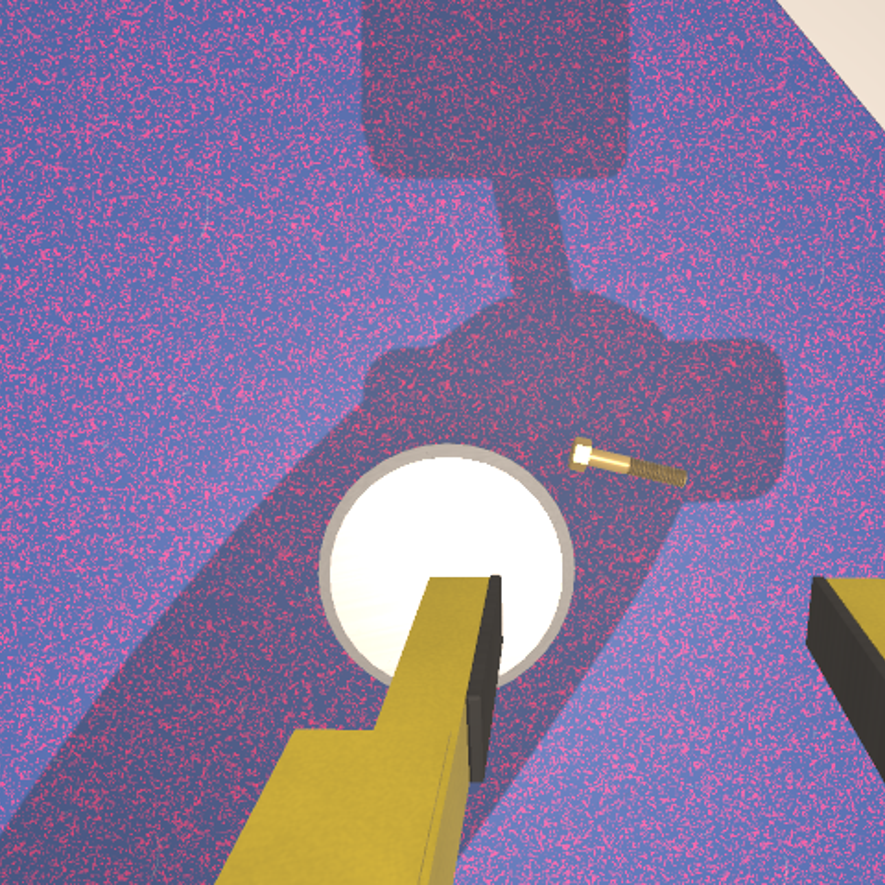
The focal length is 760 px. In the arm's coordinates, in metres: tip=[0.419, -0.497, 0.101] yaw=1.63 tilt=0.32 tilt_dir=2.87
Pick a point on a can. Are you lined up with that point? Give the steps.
Can: pixel (445, 535)
Spot straight below the gripper: (564, 527)
Offset right in the image ~ -0.046 m
Offset up in the image ~ 0.010 m
Image right, in the arm's axes = (cos(yaw), sin(yaw)) = (cos(1.63), sin(1.63)) = (-0.059, 0.998)
Image up, in the arm's axes = (-sin(yaw), cos(yaw)) = (-0.998, -0.059)
Move = offset right * image right + offset up * image up = -0.046 * (-0.059, 0.998) + 0.010 * (-0.998, -0.059) = (-0.007, -0.046) m
New position = tip + move = (0.419, -0.497) + (-0.007, -0.046) = (0.412, -0.543) m
Distance to move = sqrt((-0.007)**2 + (-0.046)**2) = 0.047 m
Lined up (within 0.02 m)? 0.047 >= 0.02, so no
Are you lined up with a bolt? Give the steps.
Bolt: pixel (622, 463)
Spot straight below the gripper: (564, 527)
Offset right in the image ~ 0.024 m
Offset up in the image ~ 0.028 m
Image right, in the arm's axes = (cos(yaw), sin(yaw)) = (cos(1.63), sin(1.63)) = (-0.059, 0.998)
Image up, in the arm's axes = (-sin(yaw), cos(yaw)) = (-0.998, -0.059)
Move = offset right * image right + offset up * image up = 0.024 * (-0.059, 0.998) + 0.028 * (-0.998, -0.059) = (-0.029, 0.022) m
New position = tip + move = (0.419, -0.497) + (-0.029, 0.022) = (0.390, -0.475) m
Distance to move = sqrt((-0.029)**2 + 0.022**2) = 0.036 m
Lined up (within 0.02 m)? 0.036 >= 0.02, so no
